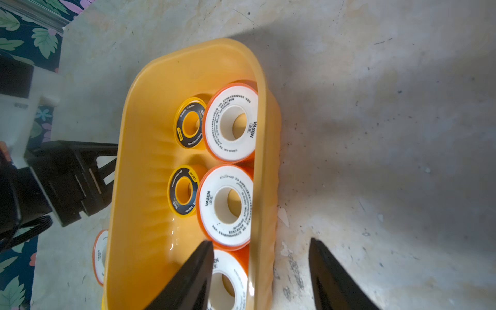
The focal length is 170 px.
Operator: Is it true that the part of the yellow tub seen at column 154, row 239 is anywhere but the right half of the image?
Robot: yes
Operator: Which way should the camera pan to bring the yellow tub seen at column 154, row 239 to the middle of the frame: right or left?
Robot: left
